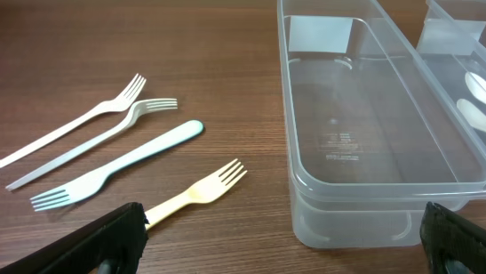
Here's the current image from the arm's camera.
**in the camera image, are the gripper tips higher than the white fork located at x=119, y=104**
no

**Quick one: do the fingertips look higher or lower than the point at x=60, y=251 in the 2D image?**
higher

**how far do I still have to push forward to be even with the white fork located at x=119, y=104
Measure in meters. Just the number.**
0.239

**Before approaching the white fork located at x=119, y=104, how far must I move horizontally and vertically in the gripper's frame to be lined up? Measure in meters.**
left: 0.197 and down: 0.066

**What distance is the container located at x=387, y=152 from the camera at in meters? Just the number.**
0.314

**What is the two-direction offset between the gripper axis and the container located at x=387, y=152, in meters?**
right: 0.111 and down: 0.103

